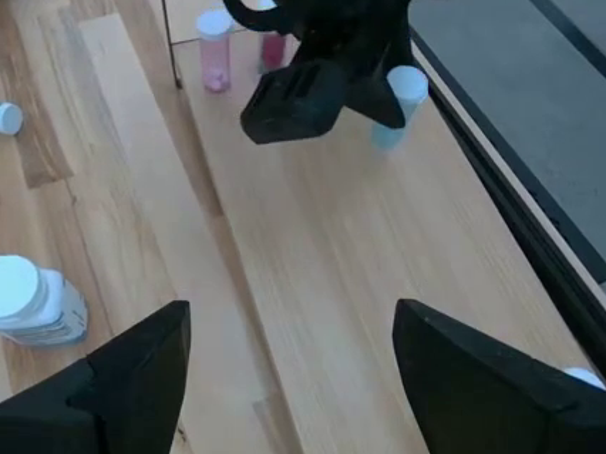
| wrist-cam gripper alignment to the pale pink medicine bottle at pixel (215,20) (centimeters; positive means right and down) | [-4.0, -8.9] |
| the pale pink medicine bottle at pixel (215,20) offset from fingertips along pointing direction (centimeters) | 28.3 |
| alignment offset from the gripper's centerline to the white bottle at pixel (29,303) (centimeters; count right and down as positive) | [-14.3, 7.3] |
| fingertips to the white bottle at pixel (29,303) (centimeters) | 21.5 |
